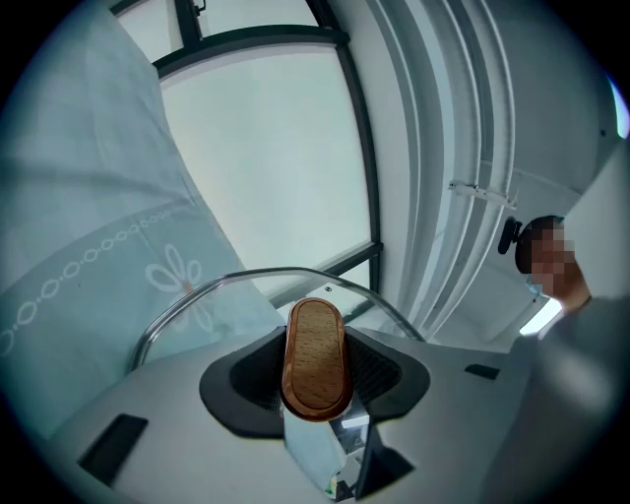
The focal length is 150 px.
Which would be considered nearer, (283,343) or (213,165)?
(283,343)

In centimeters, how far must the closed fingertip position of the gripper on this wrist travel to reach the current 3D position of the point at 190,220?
39.5

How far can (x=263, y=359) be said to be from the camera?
0.07 metres

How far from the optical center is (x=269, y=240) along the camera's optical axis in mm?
985

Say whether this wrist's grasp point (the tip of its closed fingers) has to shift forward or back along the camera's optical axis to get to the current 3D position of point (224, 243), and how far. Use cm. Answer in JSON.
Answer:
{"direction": "forward", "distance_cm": 39.6}

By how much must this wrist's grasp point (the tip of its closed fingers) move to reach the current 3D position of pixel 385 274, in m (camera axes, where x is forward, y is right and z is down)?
(1.398, 0.759, 0.170)

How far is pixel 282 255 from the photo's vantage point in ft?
3.53

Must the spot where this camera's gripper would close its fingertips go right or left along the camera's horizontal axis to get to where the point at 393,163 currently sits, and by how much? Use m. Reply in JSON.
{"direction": "right", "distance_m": 0.522}

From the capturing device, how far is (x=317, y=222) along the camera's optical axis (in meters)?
1.08

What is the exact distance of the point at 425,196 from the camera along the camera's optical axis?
92.9 centimetres

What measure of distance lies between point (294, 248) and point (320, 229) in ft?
0.79

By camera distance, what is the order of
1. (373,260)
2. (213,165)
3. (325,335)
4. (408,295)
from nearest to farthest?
(325,335) < (213,165) < (373,260) < (408,295)

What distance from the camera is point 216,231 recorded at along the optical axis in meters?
0.46

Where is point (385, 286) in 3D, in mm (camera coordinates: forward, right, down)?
(1603, 821, 388)

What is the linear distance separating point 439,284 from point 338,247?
102.4 cm

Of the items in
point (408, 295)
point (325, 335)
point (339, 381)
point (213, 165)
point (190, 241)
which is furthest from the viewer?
point (408, 295)

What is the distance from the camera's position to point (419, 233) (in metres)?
1.11

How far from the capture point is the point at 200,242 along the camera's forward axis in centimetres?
31.8

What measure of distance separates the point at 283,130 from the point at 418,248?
55.64 inches

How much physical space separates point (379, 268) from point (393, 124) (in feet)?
4.27

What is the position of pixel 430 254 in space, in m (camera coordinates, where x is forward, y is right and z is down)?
(1.115, 1.025, 0.008)

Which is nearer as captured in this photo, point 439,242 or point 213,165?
point 213,165

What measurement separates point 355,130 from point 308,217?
2.376ft

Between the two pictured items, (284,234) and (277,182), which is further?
(284,234)

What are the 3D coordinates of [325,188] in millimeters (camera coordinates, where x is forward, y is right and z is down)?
(981, 75, -454)

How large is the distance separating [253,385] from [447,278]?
152.4 centimetres

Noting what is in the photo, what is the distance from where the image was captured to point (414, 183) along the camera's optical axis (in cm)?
83.3
